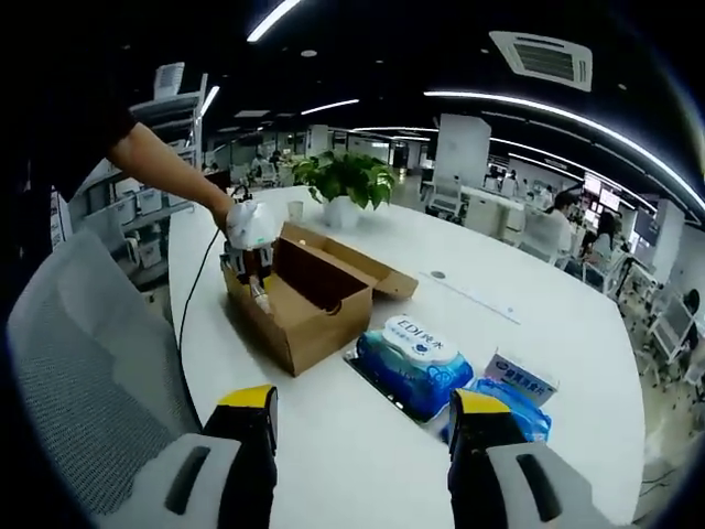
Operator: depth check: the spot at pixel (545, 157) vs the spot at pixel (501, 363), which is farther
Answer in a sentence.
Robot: Looking at the spot at pixel (545, 157) and the spot at pixel (501, 363), the one further back is the spot at pixel (545, 157).
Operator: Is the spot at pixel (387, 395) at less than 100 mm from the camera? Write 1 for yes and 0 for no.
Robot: 0
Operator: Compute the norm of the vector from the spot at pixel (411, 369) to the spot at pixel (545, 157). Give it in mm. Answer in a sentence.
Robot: The Euclidean distance from the spot at pixel (411, 369) to the spot at pixel (545, 157) measures 7324 mm.
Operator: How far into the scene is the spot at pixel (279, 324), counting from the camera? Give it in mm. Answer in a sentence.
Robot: The spot at pixel (279, 324) lies at roughly 263 mm from the camera.
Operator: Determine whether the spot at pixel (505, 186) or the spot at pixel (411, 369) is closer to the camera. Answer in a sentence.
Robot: Comparing the spot at pixel (505, 186) and the spot at pixel (411, 369), the smaller distance from the camera belongs to the spot at pixel (411, 369).
